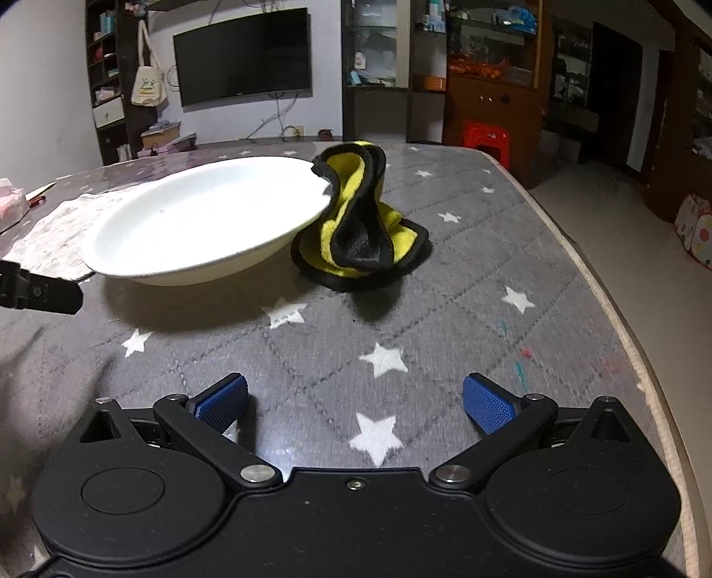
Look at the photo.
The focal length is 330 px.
**What is the depth value of the crumpled yellow cloth located at 361,222, in m? Digits only.**
0.187

